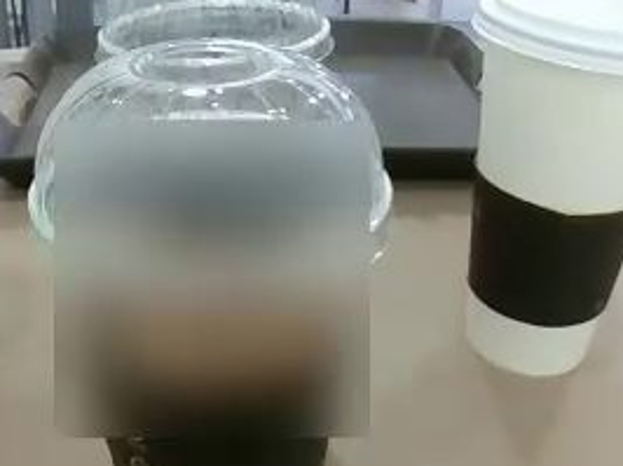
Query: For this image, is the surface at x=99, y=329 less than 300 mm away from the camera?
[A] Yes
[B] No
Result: [A] Yes
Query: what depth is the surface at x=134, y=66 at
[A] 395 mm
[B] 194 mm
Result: [B] 194 mm
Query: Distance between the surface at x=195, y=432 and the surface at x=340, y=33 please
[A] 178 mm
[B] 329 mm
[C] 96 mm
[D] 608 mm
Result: [D] 608 mm
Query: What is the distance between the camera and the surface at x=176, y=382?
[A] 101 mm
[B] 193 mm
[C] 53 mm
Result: [B] 193 mm
